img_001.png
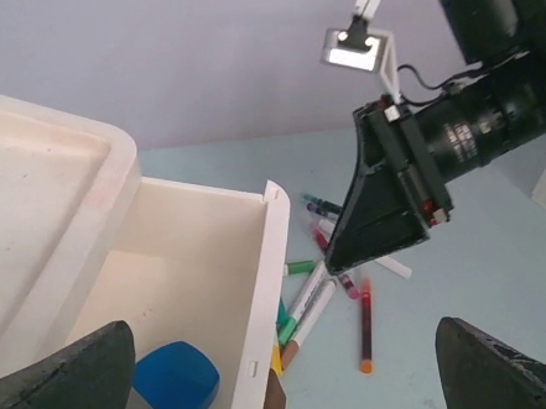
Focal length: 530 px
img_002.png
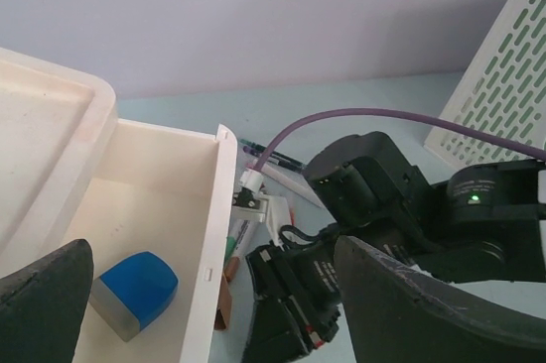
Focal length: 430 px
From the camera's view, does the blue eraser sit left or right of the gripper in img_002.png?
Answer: Left
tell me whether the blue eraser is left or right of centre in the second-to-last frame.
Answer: Left
